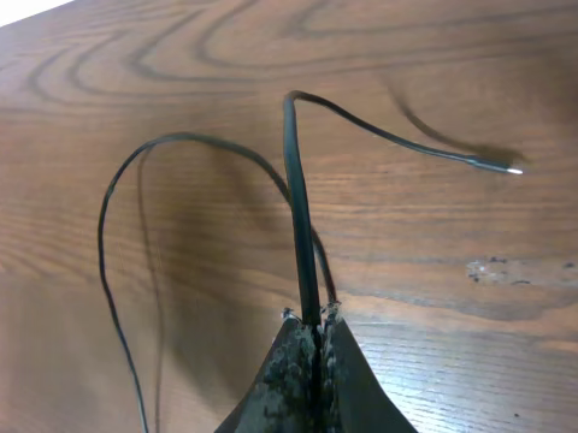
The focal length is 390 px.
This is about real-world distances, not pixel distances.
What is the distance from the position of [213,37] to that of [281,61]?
0.087m

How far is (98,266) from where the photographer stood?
0.434 m

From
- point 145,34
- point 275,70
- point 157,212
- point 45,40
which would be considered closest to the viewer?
point 275,70

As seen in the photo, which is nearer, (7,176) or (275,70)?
(275,70)

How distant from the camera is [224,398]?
1.120 feet

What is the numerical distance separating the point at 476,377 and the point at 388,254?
98 mm

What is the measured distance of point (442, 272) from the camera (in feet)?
0.871

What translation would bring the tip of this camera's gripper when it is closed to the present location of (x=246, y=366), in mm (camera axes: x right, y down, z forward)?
(-40, 93, 239)

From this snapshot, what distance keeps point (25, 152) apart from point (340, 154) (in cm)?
44.0

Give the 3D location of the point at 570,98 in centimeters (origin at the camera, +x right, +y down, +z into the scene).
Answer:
(17.9, -7.6, 23.8)

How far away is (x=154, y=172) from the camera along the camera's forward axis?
0.406 m

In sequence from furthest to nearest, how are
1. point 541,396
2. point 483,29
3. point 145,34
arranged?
point 145,34 > point 483,29 > point 541,396

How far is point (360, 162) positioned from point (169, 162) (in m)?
0.201

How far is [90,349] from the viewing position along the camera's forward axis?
16.83 inches

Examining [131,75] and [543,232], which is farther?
[131,75]

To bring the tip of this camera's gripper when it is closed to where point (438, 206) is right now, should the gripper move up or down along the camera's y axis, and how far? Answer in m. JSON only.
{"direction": "up", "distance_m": 0.042}

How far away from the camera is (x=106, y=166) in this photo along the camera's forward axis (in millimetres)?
443

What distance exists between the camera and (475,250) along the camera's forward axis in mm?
257

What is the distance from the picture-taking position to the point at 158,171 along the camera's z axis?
0.404 meters

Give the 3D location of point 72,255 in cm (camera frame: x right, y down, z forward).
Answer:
(-24.6, 4.5, 45.6)

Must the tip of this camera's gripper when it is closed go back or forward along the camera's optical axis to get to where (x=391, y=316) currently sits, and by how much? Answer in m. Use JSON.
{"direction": "forward", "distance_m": 0.184}

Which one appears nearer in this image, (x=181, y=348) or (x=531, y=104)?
(x=531, y=104)

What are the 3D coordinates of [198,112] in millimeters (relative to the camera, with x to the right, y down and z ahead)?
(-88, -102, 386)

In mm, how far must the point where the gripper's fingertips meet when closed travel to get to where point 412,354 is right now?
204

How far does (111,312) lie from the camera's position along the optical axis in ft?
1.369

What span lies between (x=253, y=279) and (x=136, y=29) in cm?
31.6

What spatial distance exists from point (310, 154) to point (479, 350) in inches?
7.51
